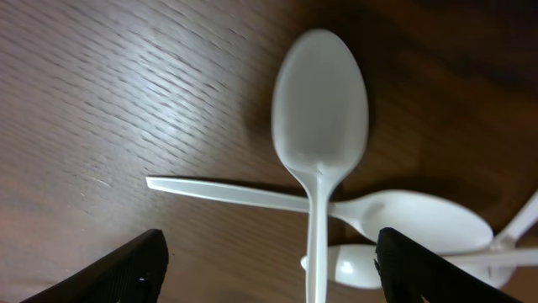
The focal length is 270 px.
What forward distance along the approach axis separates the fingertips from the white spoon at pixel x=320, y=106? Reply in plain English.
Projected onto the approach axis, the distance from the fingertips to the white spoon at pixel x=320, y=106 comes to 4.1 centimeters.

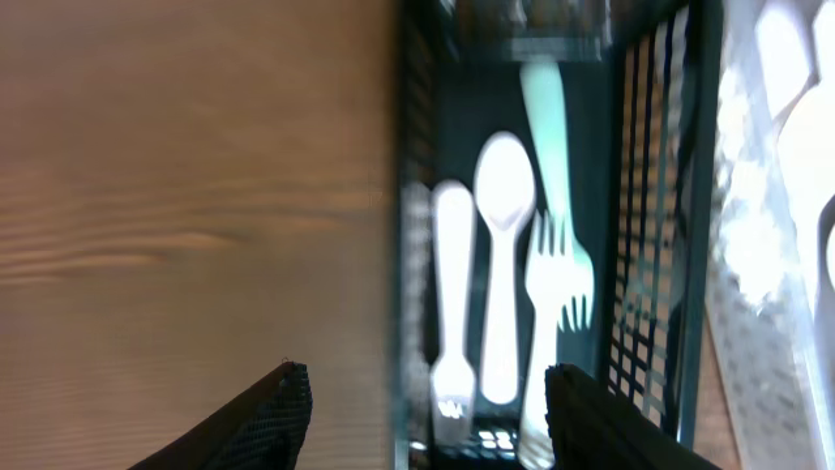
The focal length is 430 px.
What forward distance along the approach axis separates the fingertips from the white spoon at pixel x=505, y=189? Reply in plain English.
Projected onto the approach axis, the distance from the fingertips to the white spoon at pixel x=505, y=189 comes to 17.4 centimeters.

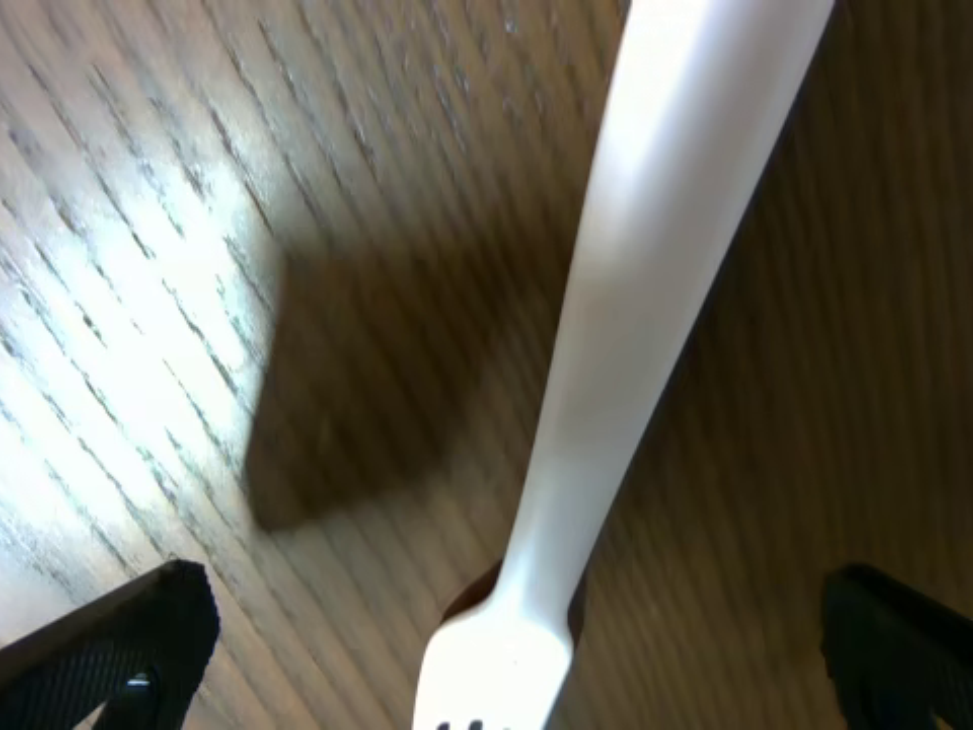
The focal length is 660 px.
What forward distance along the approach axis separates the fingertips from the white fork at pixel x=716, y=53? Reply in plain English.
Projected onto the approach axis, the distance from the fingertips to the white fork at pixel x=716, y=53 comes to 1.2 centimeters.

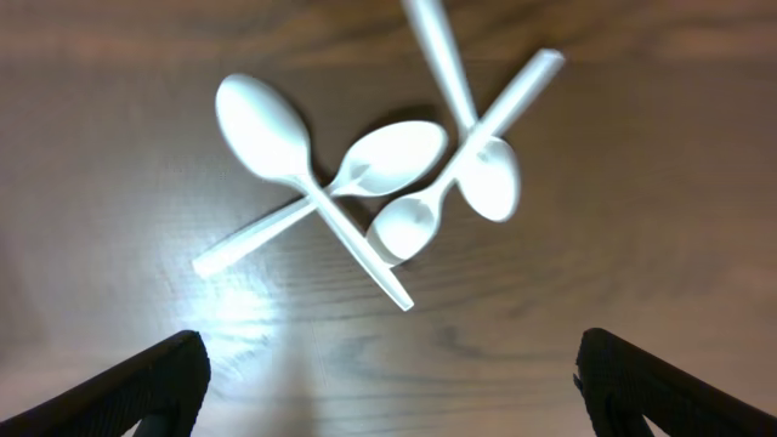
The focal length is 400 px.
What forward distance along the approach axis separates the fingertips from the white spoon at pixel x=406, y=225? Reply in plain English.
Projected onto the approach axis, the distance from the fingertips to the white spoon at pixel x=406, y=225 comes to 15.4 centimeters.

